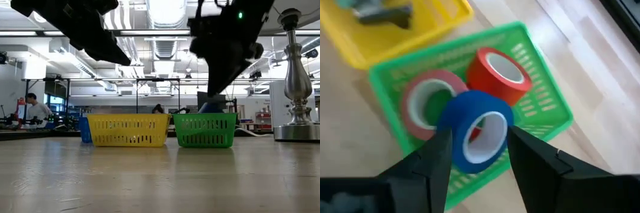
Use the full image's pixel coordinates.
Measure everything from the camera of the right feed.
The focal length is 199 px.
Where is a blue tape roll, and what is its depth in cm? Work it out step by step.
Position in the image: (463, 113)
Opposite edges: (458, 169), (487, 93)
Apparent size = sqrt((487 - 458)^2 + (169 - 93)^2) = 81 px
Actual size: about 5.6 cm
Distance = focal length * actual size / apparent size = 199 * 5.6 / 81 = 13.8 cm
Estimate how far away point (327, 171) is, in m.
0.16
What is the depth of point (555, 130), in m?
0.17
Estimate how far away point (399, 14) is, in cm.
19.1
